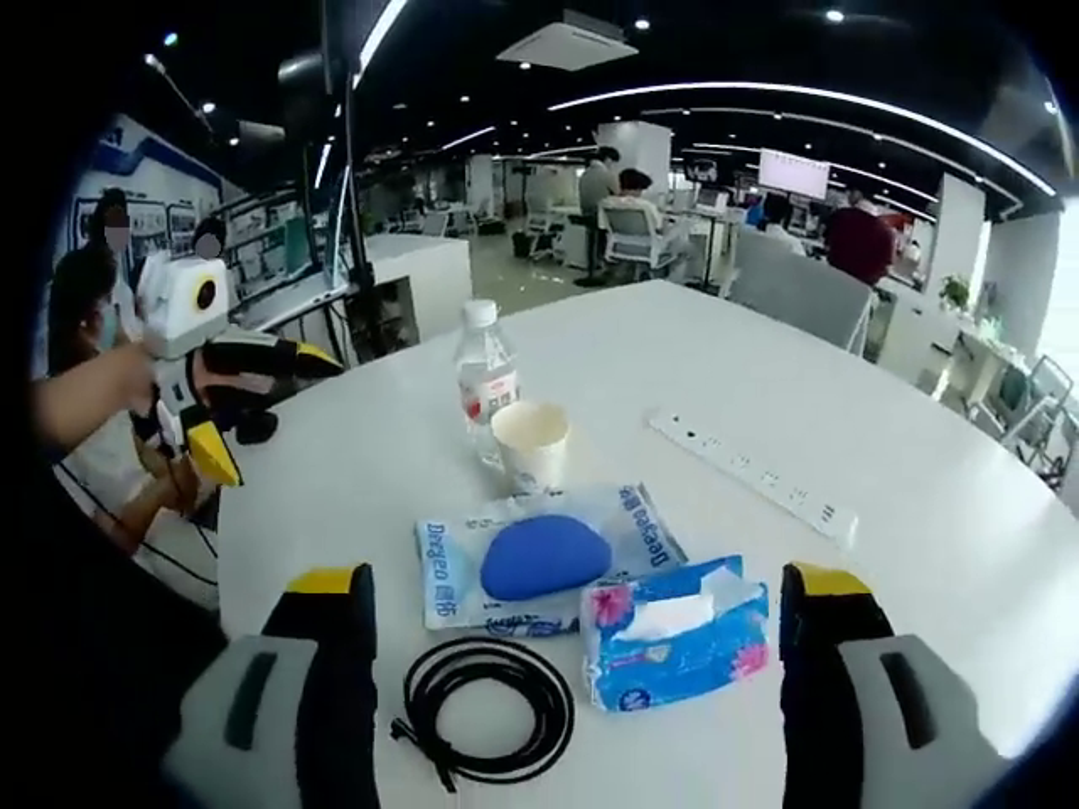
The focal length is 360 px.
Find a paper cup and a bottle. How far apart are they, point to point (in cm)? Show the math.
Paper cup: at (530, 430), depth ≈ 33.8 cm
Bottle: at (489, 383), depth ≈ 33.3 cm
Gap in the image plane ≈ 5.9 cm
Depth gap = 33.8 − 33.3 = 0.5 cm
Total distance = √(gap in the image plane² + depth gap²) = √(5.9² + 0.5²) = 5.9 cm
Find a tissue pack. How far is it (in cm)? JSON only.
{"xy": [671, 636], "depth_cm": 19.4}
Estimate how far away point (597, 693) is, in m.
0.185
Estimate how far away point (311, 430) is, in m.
0.449
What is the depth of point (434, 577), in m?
0.258
